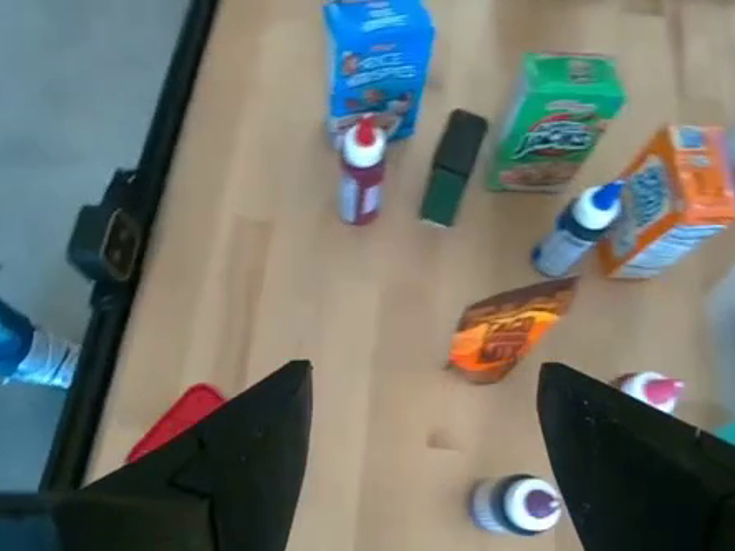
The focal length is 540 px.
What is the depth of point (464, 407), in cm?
41.0
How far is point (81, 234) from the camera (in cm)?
37.7
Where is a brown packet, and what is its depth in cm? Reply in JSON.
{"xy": [505, 321], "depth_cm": 34.7}
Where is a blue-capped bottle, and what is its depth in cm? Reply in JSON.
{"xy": [586, 217], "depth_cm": 37.7}
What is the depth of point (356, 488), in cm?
38.2
